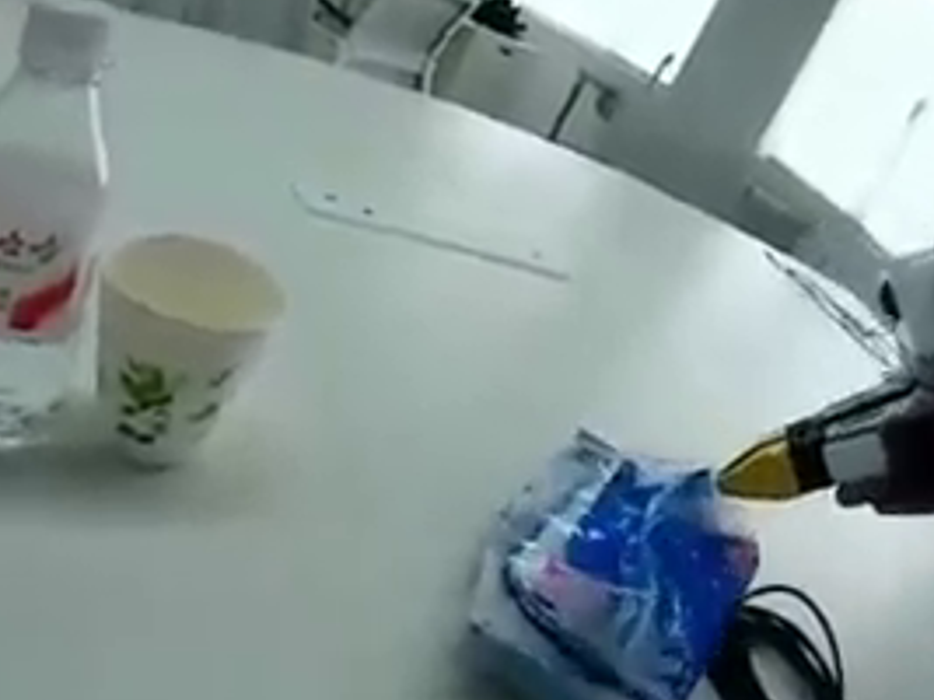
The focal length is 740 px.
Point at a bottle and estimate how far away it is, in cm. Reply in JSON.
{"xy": [36, 166], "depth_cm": 20.8}
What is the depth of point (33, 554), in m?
0.250
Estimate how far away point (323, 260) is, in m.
0.520
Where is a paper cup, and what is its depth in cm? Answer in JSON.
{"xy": [169, 285], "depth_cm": 29.8}
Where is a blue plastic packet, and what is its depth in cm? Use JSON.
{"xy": [620, 568], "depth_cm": 31.4}
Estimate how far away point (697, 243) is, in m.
1.161
